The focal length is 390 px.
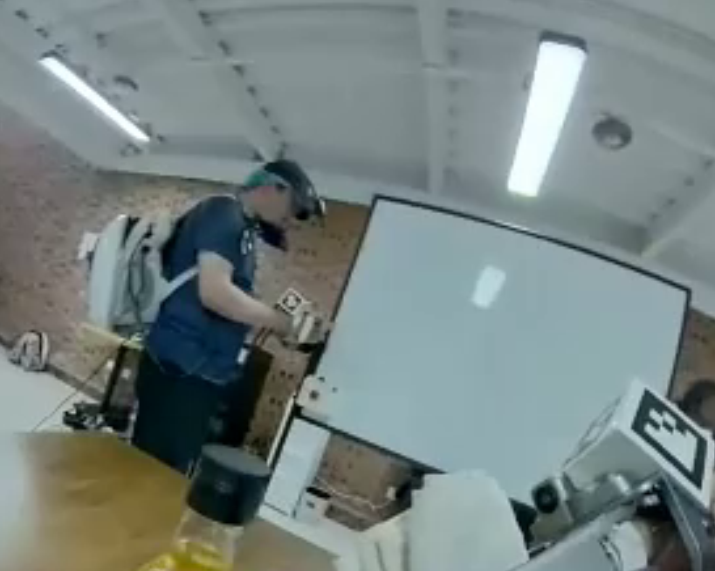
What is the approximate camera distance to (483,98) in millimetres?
2633

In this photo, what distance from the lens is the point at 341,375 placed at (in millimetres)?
1207

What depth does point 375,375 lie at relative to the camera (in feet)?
3.939

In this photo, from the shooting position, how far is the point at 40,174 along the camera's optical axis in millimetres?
4181

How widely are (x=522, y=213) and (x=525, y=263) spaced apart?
2.404 meters

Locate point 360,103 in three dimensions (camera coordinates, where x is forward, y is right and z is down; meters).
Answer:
(3.066, 0.045, -1.396)

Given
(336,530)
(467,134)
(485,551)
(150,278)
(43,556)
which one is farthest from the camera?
(467,134)

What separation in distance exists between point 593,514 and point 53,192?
5.601m

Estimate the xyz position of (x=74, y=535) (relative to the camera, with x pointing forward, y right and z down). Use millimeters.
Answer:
(286, -291, 248)

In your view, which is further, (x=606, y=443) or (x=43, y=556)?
(x=43, y=556)

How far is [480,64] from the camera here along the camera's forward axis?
2.316 m

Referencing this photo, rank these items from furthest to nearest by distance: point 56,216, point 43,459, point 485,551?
point 56,216 → point 43,459 → point 485,551

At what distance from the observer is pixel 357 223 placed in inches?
140.46

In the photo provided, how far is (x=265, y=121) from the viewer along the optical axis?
3.551 m

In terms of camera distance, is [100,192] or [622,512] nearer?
[622,512]

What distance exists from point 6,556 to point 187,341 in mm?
820

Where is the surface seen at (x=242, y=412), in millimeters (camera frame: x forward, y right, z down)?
(2889, -897, 980)

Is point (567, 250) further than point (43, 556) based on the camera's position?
Yes

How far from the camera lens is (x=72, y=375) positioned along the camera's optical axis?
343.0cm

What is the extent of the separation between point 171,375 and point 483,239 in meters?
1.050

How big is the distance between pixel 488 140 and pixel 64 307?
172.75 inches

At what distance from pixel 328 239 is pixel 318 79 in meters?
1.294

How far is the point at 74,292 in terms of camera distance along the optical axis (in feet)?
12.183
